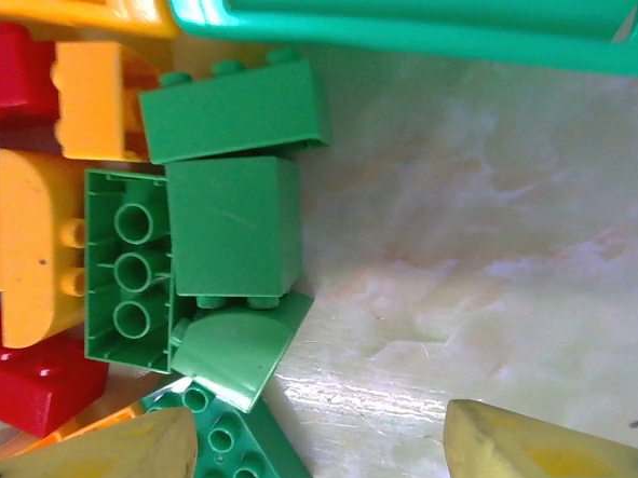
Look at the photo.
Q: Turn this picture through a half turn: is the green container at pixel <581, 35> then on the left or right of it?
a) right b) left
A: b
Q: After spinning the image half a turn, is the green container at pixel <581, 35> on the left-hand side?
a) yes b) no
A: a
